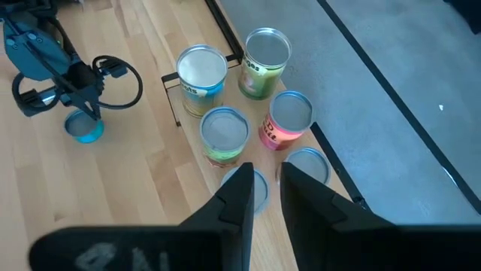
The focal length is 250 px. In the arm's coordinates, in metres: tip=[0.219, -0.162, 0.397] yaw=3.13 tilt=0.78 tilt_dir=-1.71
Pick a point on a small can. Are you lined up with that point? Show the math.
Small can: pixel (289, 117)
Spot straight below the gripper: (219, 229)
Error right in the picture ~ 0.080 m
Error up in the picture ~ 0.133 m
Picture right, in the arm's axes = (cos(yaw), sin(yaw)) = (cos(3.13), sin(3.13)) = (-1.000, 0.012)
Picture up, in the arm's axes = (-sin(yaw), cos(yaw)) = (-0.012, -1.000)
Move = error right * picture right + error up * picture up = 0.080 * (-1.000, 0.012) + 0.133 * (-0.012, -1.000) = (-0.082, -0.132) m
New position = tip + move = (0.219, -0.162) + (-0.082, -0.132) = (0.137, -0.294) m
Length of the move = sqrt((-0.082)**2 + (-0.132)**2) = 0.155 m
Lined up (within 0.02 m)? 0.155 >= 0.02, so no
